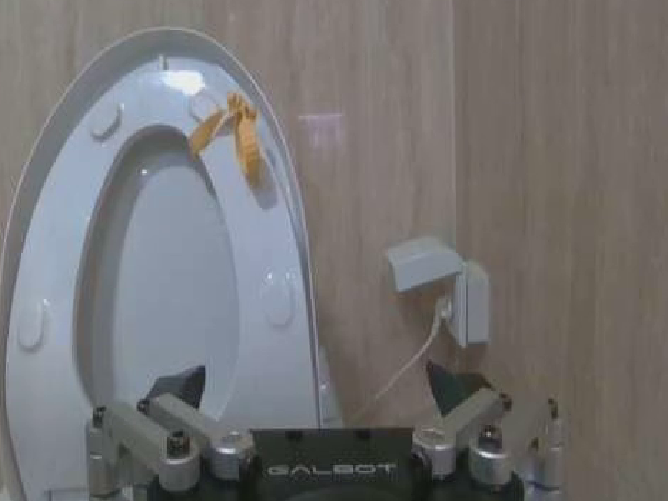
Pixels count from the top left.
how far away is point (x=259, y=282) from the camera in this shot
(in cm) 55.0 cm
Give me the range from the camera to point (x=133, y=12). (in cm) 83.6 cm
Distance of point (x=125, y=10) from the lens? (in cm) 83.4 cm
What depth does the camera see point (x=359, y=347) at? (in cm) 94.1 cm
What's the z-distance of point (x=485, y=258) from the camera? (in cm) 79.4 cm
